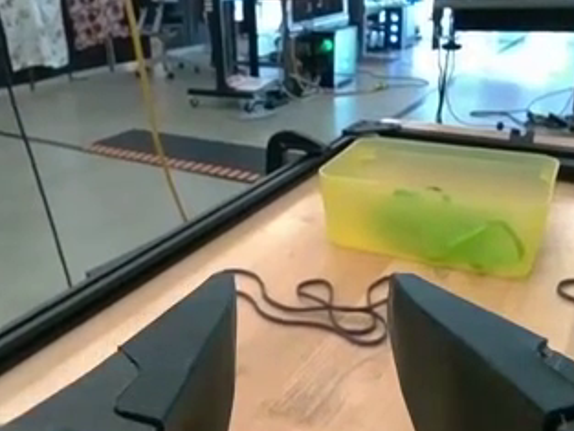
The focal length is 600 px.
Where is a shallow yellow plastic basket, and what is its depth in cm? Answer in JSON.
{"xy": [442, 204], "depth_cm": 46.5}
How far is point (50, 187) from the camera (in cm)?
312.3
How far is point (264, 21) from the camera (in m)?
4.713
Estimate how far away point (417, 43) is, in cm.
541.2
